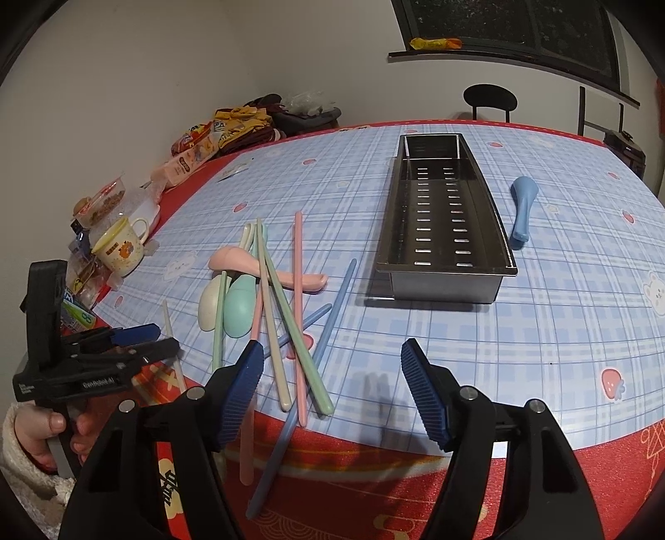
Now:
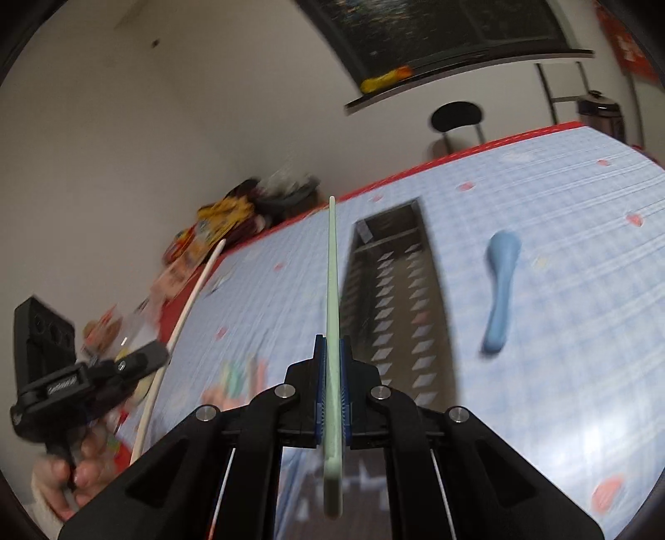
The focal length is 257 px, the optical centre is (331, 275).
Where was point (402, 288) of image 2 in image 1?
[440, 190]
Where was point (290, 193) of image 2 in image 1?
[312, 115]
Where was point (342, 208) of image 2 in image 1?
[376, 131]
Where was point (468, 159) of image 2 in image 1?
[499, 128]
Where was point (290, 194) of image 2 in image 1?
[312, 116]
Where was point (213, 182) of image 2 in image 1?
[236, 89]
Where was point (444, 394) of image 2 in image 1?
[480, 265]
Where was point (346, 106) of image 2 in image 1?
[390, 54]
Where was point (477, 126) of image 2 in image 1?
[507, 112]
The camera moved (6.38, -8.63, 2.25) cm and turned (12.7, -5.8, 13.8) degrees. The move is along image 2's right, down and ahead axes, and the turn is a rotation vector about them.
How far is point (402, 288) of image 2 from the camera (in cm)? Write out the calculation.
Same point in image 1: (440, 190)
Lens distortion: too large to triangulate
Depth by eye ~ 26.5 cm
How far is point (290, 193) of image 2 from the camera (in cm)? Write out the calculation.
Same point in image 1: (312, 115)
Lens distortion: too large to triangulate
Depth by eye ~ 110.7 cm
